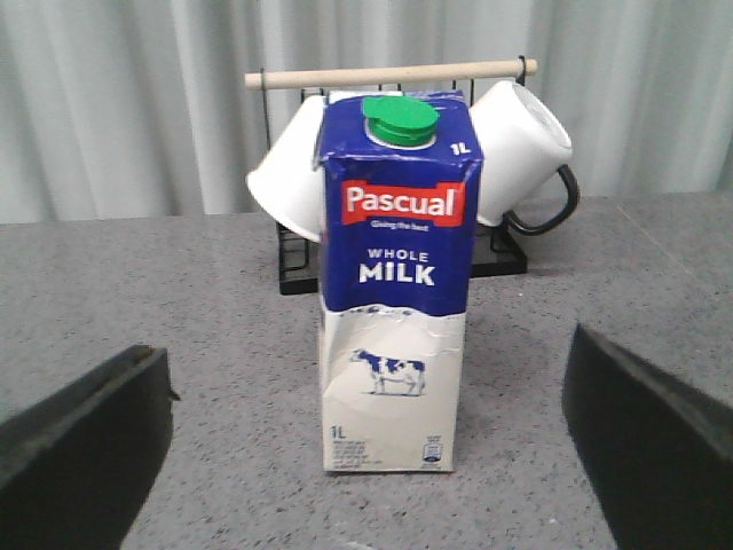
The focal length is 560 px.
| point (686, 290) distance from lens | 19 in. |
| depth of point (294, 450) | 13 in. |
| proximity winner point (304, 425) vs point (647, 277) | Point (304, 425). |
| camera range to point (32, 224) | 24 in. |
